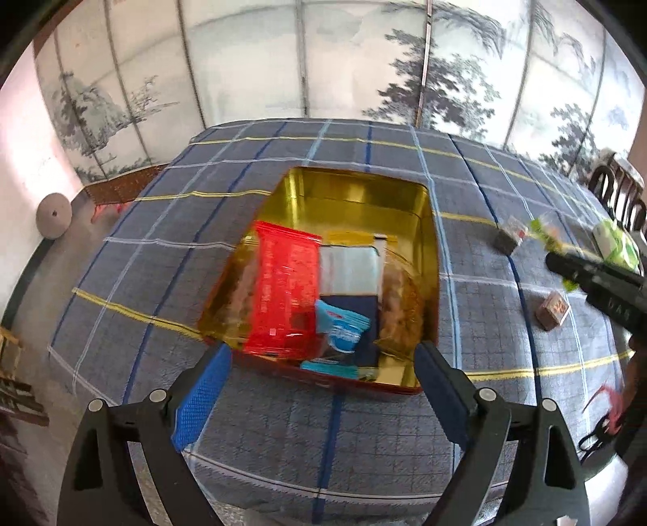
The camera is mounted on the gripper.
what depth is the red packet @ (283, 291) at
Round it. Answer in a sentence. Its depth is about 18 cm.
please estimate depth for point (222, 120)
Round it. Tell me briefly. Around 95 cm.
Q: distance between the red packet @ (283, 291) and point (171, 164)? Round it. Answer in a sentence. They're about 49 cm apart.
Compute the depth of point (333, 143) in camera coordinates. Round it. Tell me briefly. About 45 cm.
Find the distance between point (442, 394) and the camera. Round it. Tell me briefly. Roughly 8 cm from the viewpoint.
